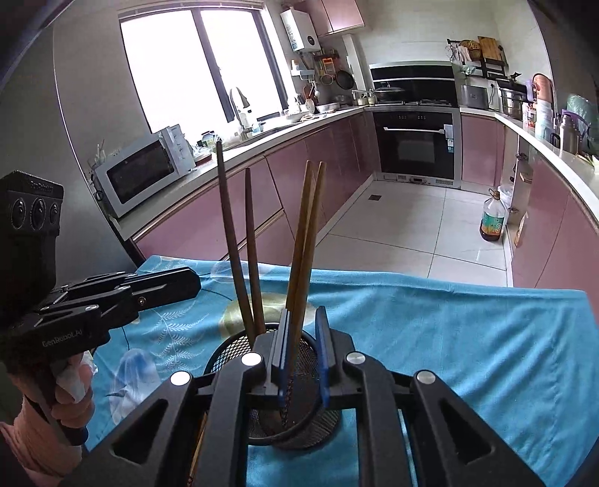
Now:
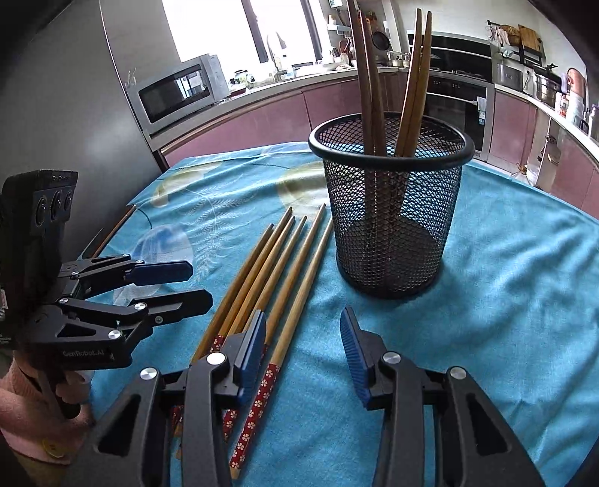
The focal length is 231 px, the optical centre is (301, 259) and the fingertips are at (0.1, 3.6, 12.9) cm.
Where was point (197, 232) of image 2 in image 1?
[163, 367]
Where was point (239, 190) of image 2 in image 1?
[191, 326]
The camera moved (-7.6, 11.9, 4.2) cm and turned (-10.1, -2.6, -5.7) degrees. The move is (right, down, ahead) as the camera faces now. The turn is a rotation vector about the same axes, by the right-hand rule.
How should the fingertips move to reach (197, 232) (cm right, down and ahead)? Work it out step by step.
Same point in image 1: (163, 367)
Lens distortion: too large to triangulate
Estimated depth ≈ 25.0 cm
Right of the camera ≈ -12.2 cm
Down from the camera ≈ -3.2 cm
Offset = (right, down, depth) - fingertips = (-12.2, -3.2, 25.0) - (0.1, 3.6, 12.9) = (-12.3, -6.8, 12.1) cm
Would the fingertips close on that exact spot? no
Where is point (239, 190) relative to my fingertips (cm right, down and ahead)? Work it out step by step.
Same point in image 1: (191, 326)
Lens distortion: too large to triangulate
Estimated depth ≈ 28.7 cm
Right of the camera ≈ -8.1 cm
Down from the camera ≈ -9.1 cm
Offset = (right, down, depth) - fingertips = (-8.1, -9.1, 28.7) - (0.1, 3.6, 12.9) = (-8.2, -12.7, 15.8) cm
Would the fingertips close on that exact spot? no
